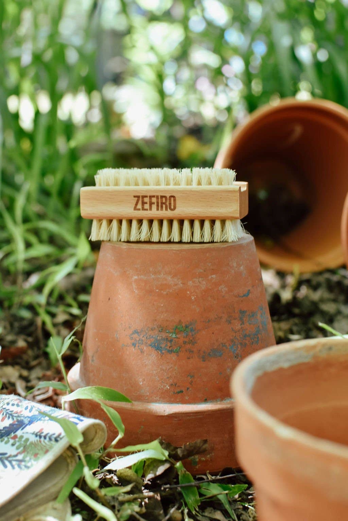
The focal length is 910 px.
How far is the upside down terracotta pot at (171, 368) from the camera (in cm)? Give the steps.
Edge pixels: (192, 243), (192, 471)
True span ≈ 12.6 cm
Span in pixels = 471 - 243 = 228 px
Depth = focal length · true span / span in pixels = 910 · 12.6 / 228 = 50.3 cm
